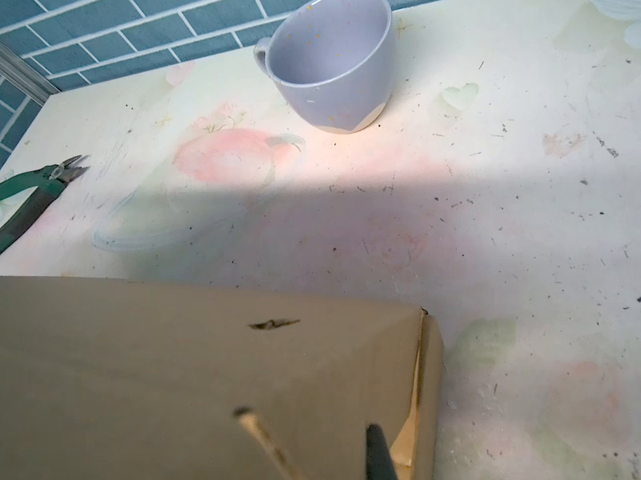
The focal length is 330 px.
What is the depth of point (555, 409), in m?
0.20
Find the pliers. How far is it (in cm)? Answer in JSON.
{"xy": [49, 179], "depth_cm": 46.7}
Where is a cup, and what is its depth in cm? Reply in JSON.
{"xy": [325, 58], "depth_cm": 35.1}
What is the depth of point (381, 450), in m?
0.08
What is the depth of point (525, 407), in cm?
20.4
